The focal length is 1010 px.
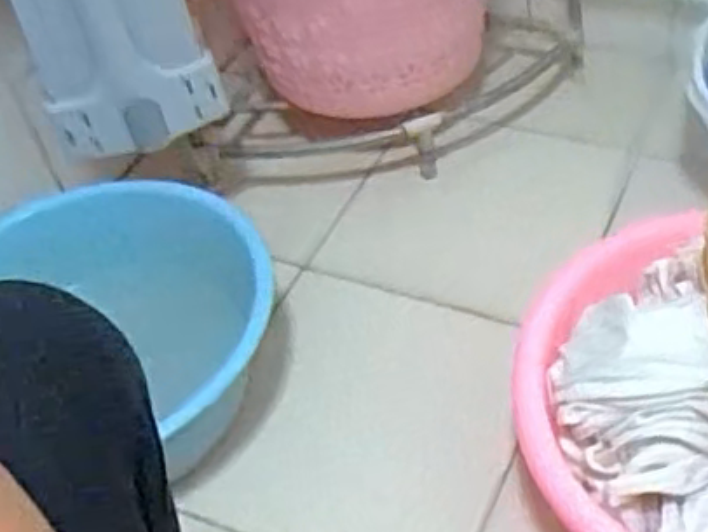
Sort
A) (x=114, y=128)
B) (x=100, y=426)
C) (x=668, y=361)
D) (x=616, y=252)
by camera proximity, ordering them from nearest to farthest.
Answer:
1. (x=100, y=426)
2. (x=668, y=361)
3. (x=616, y=252)
4. (x=114, y=128)

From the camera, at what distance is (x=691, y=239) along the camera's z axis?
34.89 inches

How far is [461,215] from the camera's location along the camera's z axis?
1.143 metres

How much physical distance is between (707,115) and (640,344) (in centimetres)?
32.3

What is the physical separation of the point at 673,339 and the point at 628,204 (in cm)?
36.9

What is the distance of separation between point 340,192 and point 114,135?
1.015 feet

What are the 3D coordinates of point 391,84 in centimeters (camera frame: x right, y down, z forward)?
(4.2, -20.4, 112.1)

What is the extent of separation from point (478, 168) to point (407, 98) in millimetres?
125

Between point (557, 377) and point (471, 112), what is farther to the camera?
point (471, 112)

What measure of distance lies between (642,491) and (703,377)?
3.78 inches

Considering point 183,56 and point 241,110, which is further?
point 241,110

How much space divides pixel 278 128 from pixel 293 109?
3.36 inches

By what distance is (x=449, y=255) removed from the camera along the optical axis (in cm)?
111.3

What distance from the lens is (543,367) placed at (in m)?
0.827

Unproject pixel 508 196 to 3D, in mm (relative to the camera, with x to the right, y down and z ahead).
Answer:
(177, -80, 1144)

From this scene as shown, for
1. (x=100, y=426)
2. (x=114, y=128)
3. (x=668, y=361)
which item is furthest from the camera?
(x=114, y=128)

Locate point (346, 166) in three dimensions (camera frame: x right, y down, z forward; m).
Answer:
(-0.009, -0.122, 1.227)

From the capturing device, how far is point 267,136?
50.40 inches

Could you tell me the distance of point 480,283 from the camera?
1.083 m

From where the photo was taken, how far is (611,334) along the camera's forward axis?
79.3 centimetres

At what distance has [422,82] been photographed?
111.3 cm

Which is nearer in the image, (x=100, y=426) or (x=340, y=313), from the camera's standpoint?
(x=100, y=426)

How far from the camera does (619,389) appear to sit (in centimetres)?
76.4
